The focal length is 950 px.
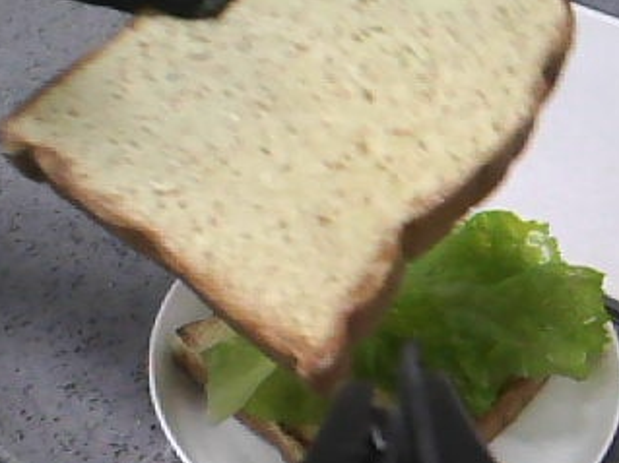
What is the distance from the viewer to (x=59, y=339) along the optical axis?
1.333 feet

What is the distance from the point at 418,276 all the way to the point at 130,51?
0.165 metres

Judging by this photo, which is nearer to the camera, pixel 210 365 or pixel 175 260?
pixel 175 260

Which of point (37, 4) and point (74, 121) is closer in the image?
point (74, 121)

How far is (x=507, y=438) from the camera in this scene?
0.362 metres

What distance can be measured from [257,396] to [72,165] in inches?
5.00

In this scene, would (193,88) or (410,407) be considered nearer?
(410,407)

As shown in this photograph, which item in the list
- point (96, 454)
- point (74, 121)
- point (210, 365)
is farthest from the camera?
point (96, 454)

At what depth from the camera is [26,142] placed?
0.252 metres

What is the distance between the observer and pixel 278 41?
0.854ft

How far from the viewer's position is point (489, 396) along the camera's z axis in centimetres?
34.7

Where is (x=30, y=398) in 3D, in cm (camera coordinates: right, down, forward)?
(-10.8, 6.4, 38.4)

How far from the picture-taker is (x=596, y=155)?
493 millimetres

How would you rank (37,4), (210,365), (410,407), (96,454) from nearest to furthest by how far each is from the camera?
1. (410,407)
2. (210,365)
3. (96,454)
4. (37,4)

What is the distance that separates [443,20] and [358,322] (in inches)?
3.57

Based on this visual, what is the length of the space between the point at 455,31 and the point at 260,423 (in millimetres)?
167

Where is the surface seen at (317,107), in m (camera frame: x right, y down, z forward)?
(0.002, -0.032, 0.249)

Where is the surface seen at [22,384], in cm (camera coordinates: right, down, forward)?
(-11.2, 6.0, 38.9)

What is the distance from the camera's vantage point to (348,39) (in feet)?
0.848

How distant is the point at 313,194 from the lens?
23.7cm

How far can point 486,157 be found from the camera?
0.240m

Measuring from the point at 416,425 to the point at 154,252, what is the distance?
0.148m

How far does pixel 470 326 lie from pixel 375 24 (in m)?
0.140
